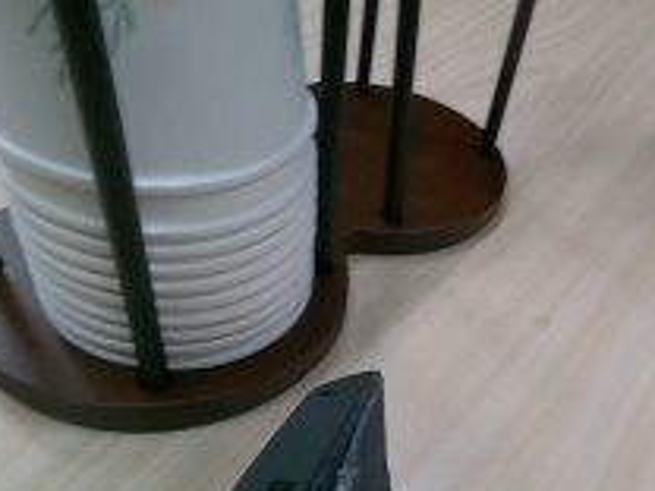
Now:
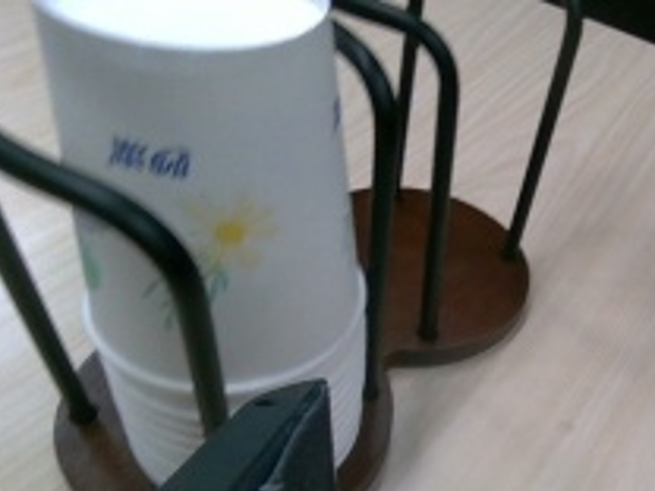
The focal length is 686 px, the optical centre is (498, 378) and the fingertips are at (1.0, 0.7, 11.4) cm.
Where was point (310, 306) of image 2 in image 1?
[238, 91]
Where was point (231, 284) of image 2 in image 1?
[138, 24]
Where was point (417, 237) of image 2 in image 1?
[381, 126]
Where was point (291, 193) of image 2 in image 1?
out of view
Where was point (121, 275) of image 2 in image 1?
out of view
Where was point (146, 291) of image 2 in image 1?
[26, 30]
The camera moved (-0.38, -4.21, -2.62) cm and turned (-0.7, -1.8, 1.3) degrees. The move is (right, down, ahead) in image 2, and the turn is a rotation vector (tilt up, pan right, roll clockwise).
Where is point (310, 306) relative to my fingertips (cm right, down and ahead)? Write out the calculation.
In image 1: (238, 91)
Lens distortion: small
Without the rotation = (238, 91) rotated by (0.7, 1.8, -1.3) degrees = (255, 90)
Shift in y = 90 - 306 = -216 px
Pixels from centre = 90 - 378 = -288 px
Depth = (focal length × move down - pixels from centre × move ahead) / shift = (686 × (-4.21) - (-288) × (-2.62)) / (-216) = (-2888.06 - 754.56) / (-216) = -3642.62 / (-216) = 16.9 cm
Right of the camera = (x - centre x) × depth / focal length = (310 - 498) × 16.9 / 686 = -4.6 cm
Down from the camera = (y - centre y) × depth / focal length = (306 - 378) × 16.9 / 686 = -1.8 cm
From the fingertips = (right, down, depth) - fingertips = (-4.6, -1.8, 16.9) - (1.0, 0.7, 11.4) = (-5.6, -2.5, 5.5) cm
Between the fingers? no
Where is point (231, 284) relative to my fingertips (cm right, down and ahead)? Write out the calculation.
In image 1: (138, 24)
Lens distortion: small
Without the rotation = (138, 24) rotated by (0.7, 1.8, -1.3) degrees = (155, 27)
Shift in y = 27 - 284 = -257 px
Pixels from centre = 27 - 378 = -351 px
Depth = (focal length × move down - pixels from centre × move ahead) / shift = (686 × (-4.21) - (-351) × (-2.62)) / (-257) = (-2888.06 - 919.62) / (-257) = -3807.68 / (-257) = 14.8 cm
Right of the camera = (x - centre x) × depth / focal length = (231 - 498) × 14.8 / 686 = -5.8 cm
Down from the camera = (y - centre y) × depth / focal length = (284 - 378) × 14.8 / 686 = -2.0 cm
From the fingertips = (right, down, depth) - fingertips = (-5.8, -2.0, 14.8) - (1.0, 0.7, 11.4) = (-6.8, -2.7, 3.4) cm
Between the fingers? no
